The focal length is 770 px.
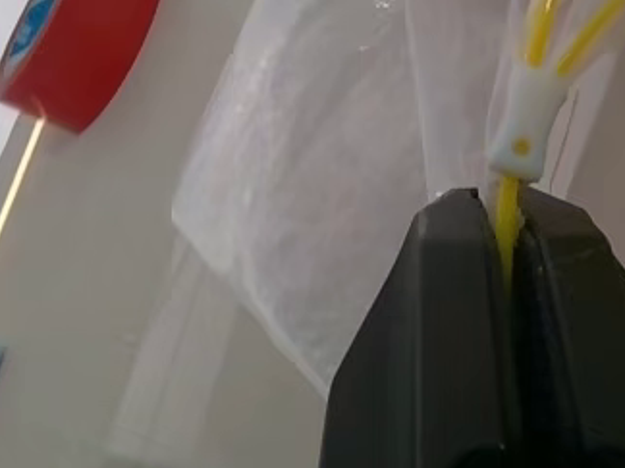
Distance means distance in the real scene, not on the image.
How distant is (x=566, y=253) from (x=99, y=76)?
37.4 centimetres

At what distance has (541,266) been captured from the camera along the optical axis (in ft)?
0.23

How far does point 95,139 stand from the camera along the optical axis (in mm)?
416

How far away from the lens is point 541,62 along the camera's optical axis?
0.08 metres

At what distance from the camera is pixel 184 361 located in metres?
0.24

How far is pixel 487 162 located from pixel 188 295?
0.593 feet

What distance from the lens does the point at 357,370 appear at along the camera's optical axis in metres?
0.07

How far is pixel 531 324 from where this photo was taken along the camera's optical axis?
70 mm

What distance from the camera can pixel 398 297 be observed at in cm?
7.2

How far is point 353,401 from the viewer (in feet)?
0.22

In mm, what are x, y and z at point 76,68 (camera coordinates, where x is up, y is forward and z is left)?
(87, 407, 122)

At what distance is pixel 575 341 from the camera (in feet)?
0.21

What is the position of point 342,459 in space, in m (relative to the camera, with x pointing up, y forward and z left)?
(-0.018, 0.063, -0.003)

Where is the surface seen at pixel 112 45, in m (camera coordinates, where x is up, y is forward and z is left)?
(0.099, 0.406, 0.103)
